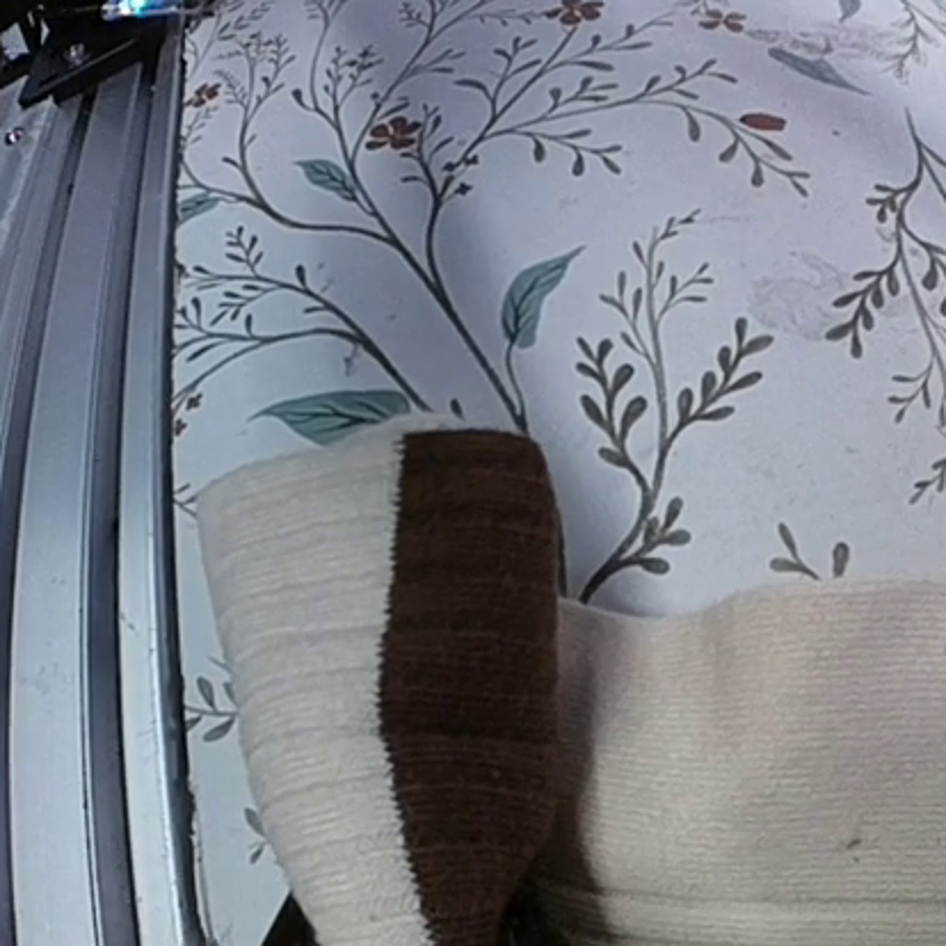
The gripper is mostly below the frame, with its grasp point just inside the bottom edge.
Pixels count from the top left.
Projected onto the approach axis, the distance from the fingertips to the brown fabric at (471, 666) comes to 6 mm.
Centering the claw on the brown fabric at (471, 666) means moving it 6 mm to the right and 35 mm up.
